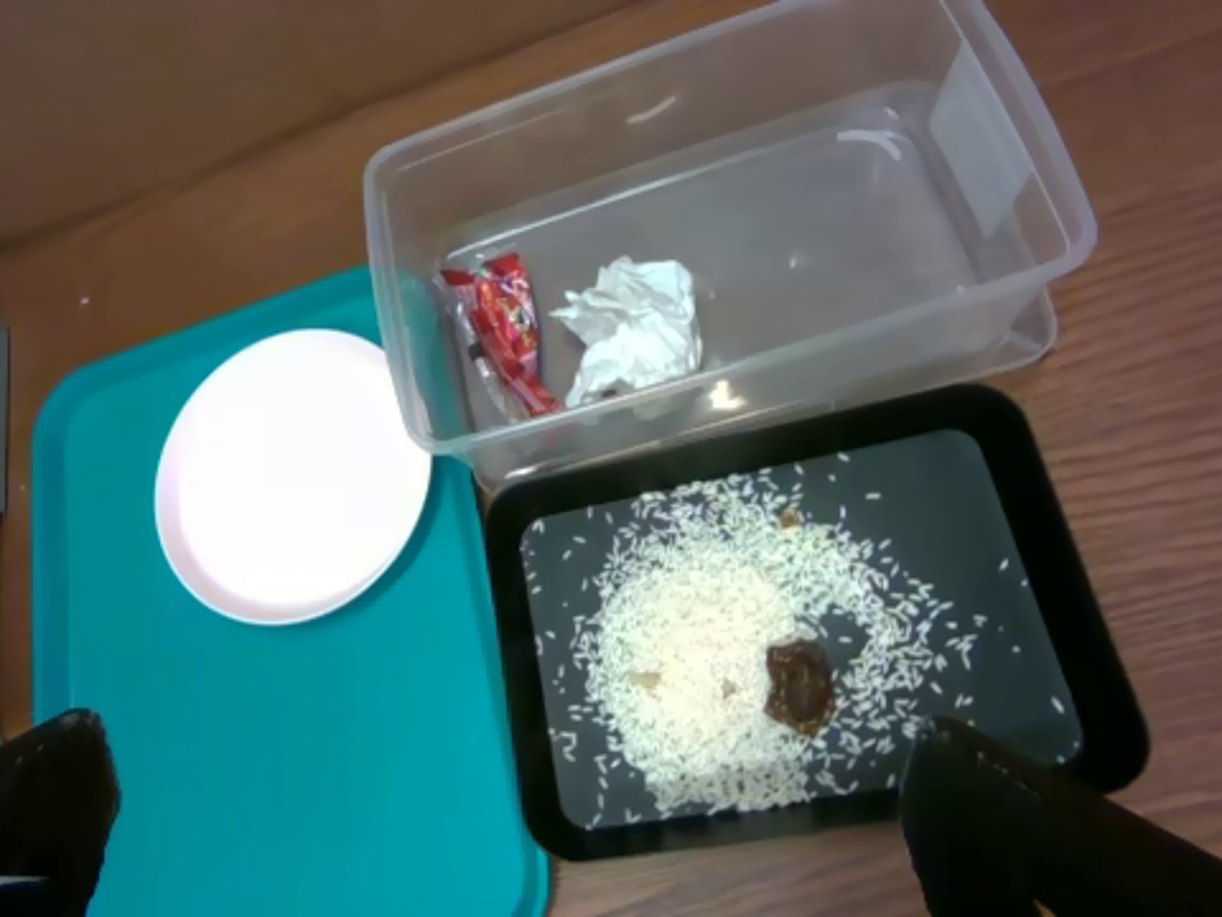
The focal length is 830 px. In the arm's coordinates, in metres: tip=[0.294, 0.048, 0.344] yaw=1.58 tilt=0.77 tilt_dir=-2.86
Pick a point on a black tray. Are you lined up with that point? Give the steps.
Black tray: at (1034, 536)
Where the gripper would land if it went straight down: (678, 724)
Offset right in the image ≈ 0.174 m
Offset up in the image ≈ 0.086 m
Image right, in the arm's axes = (cos(yaw), sin(yaw)) = (cos(1.58), sin(1.58)) = (-0.009, 1.000)
Image up, in the arm's axes = (-sin(yaw), cos(yaw)) = (-1.000, -0.009)
Move = offset right × image right + offset up × image up = 0.174 × (-0.009, 1.000) + 0.086 × (-1.000, -0.009) = (-0.088, 0.173) m
Goal = tip + move = (0.294, 0.048) + (-0.088, 0.173) = (0.206, 0.221) m
Distance to move = √((-0.088)² + 0.173²) = 0.194 m
Lined up (within 0.02 m)? 0.194 ≥ 0.02, so no
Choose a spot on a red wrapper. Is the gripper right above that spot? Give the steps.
Red wrapper: at (505, 324)
Where the gripper would land if it went straight down: (678, 724)
Offset right in the image ≈ -0.089 m
Offset up in the image ≈ 0.227 m
Image right, in the arm's axes = (cos(yaw), sin(yaw)) = (cos(1.58), sin(1.58)) = (-0.009, 1.000)
Image up, in the arm's axes = (-sin(yaw), cos(yaw)) = (-1.000, -0.009)
Move = offset right × image right + offset up × image up = -0.089 × (-0.009, 1.000) + 0.227 × (-1.000, -0.009) = (-0.226, -0.091) m
Goal = tip + move = (0.294, 0.048) + (-0.226, -0.091) = (0.068, -0.043) m
Distance to move = √((-0.226)² + (-0.091)²) = 0.244 m
Lined up (within 0.02 m)? 0.244 ≥ 0.02, so no
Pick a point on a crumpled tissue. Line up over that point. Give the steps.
Crumpled tissue: at (630, 324)
Where the gripper would land if it went straight down: (678, 724)
Offset right in the image ≈ -0.012 m
Offset up in the image ≈ 0.202 m
Image right, in the arm's axes = (cos(yaw), sin(yaw)) = (cos(1.58), sin(1.58)) = (-0.009, 1.000)
Image up, in the arm's axes = (-sin(yaw), cos(yaw)) = (-1.000, -0.009)
Move = offset right × image right + offset up × image up = -0.012 × (-0.009, 1.000) + 0.202 × (-1.000, -0.009) = (-0.202, -0.014) m
Goal = tip + move = (0.294, 0.048) + (-0.202, -0.014) = (0.092, 0.034) m
Distance to move = √((-0.202)² + (-0.014)²) = 0.202 m
Already lined up (within 0.02 m)? 0.202 ≥ 0.02, so no
